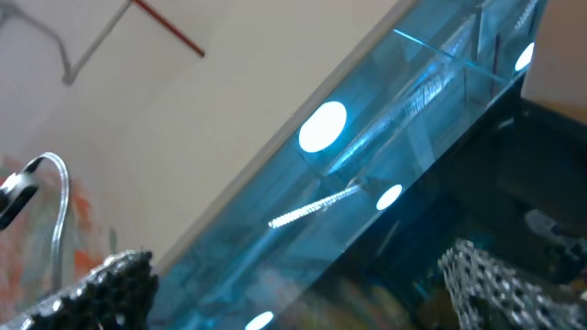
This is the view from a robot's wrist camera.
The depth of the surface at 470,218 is 291.1 centimetres.
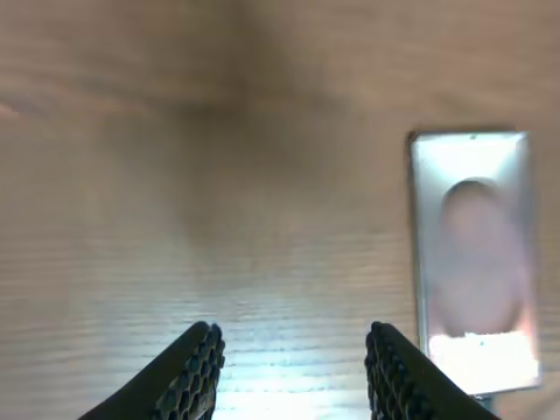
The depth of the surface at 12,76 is 20.3 centimetres.
